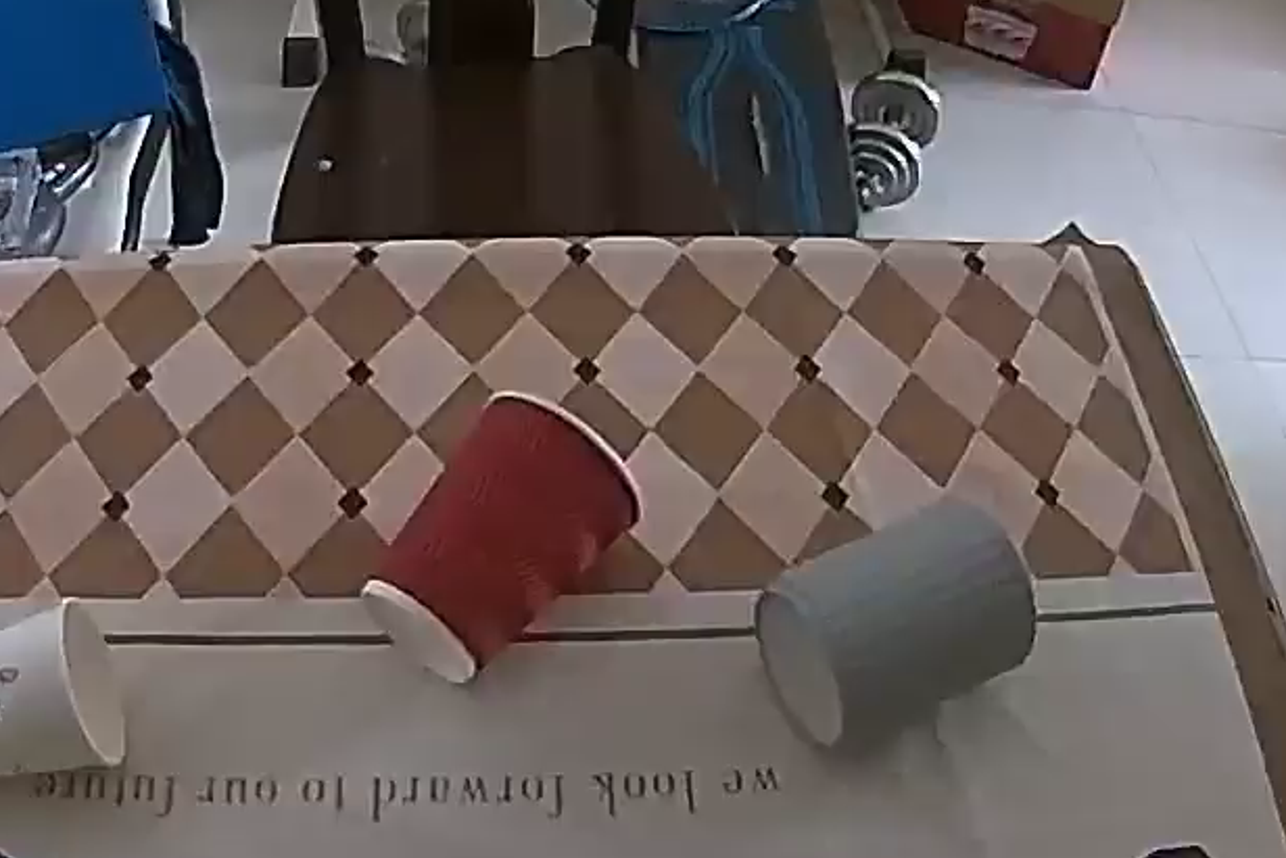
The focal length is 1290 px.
(1) Which side should I shove the white printed cup at (15, 700) from, left or right, so it slides out of the frame across the closer side edge?
Solution: right
(2) If the arm must stay on the far side of the white printed cup at (15, 700) from the grey cup at (896, 621), which side of the white printed cup at (15, 700) should it be on, right or left?
Solution: left
(3) With 12 o'clock as straight ahead, which is closer to the direction of the grey cup at (896, 621) for a viewer at the camera looking where it looks: 3 o'clock or 9 o'clock?
Solution: 3 o'clock
